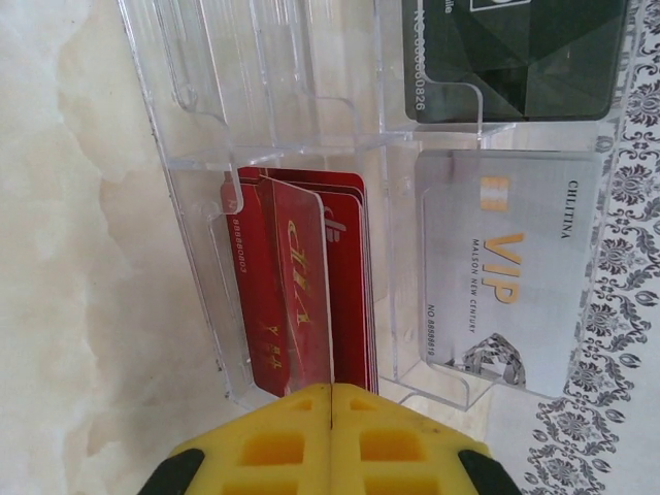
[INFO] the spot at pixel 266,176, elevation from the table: 30 mm
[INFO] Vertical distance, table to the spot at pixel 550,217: 88 mm
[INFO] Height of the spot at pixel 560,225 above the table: 91 mm
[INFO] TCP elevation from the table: 70 mm
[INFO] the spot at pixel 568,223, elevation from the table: 93 mm
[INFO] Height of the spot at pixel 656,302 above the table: 103 mm
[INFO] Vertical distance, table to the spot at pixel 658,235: 94 mm
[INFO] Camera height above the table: 125 mm
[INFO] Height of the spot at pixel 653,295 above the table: 100 mm
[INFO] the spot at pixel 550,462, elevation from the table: 56 mm
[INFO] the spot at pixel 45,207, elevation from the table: 0 mm
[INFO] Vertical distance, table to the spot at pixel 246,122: 0 mm
